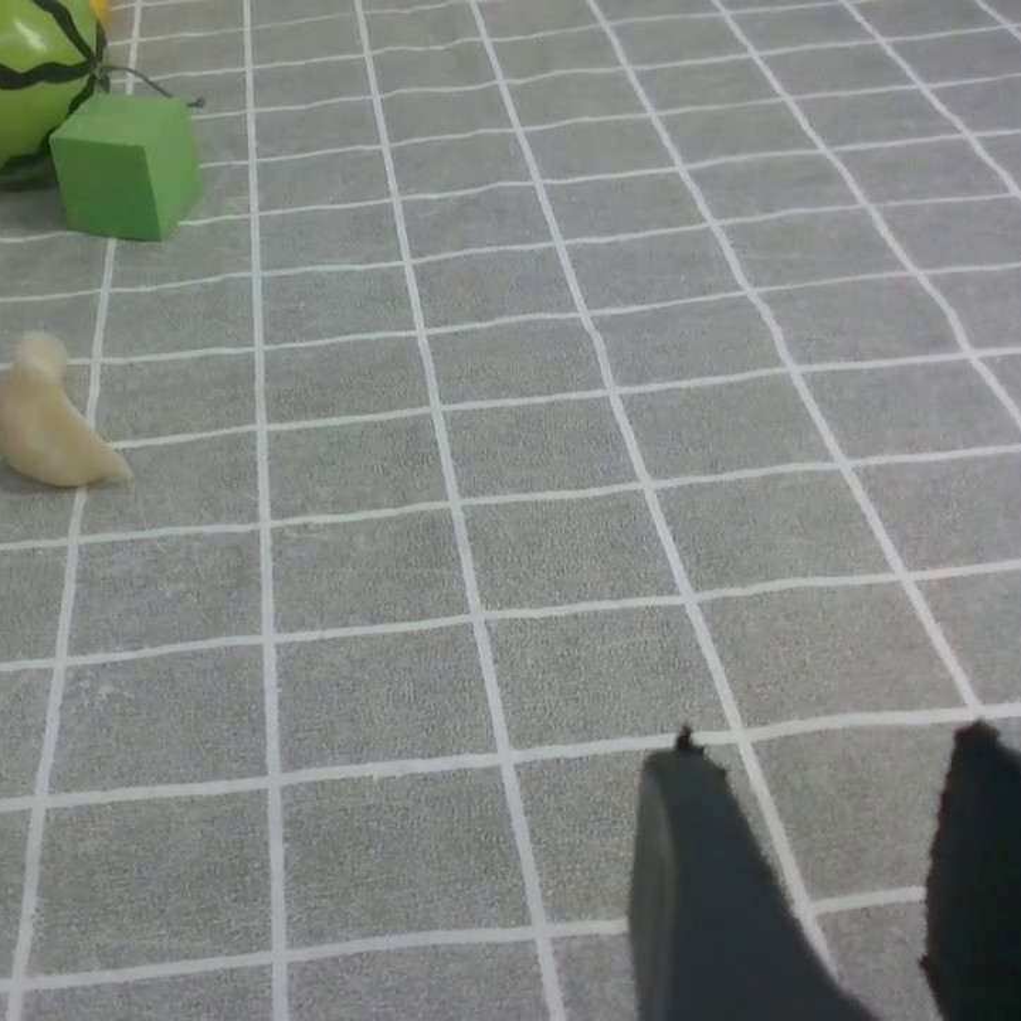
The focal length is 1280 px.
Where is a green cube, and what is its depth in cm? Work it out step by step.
Position in the image: (126, 151)
Opposite edges: (56, 167), (199, 167)
Size in pixels = 199 - 56 = 143 px
Real size ≈ 4.9 cm
Depth = focal length * real size / size in pixels = 1280 * 4.9 / 143 = 43.9 cm
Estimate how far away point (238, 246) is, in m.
0.422
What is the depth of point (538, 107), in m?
0.476
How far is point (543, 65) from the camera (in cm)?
50.0
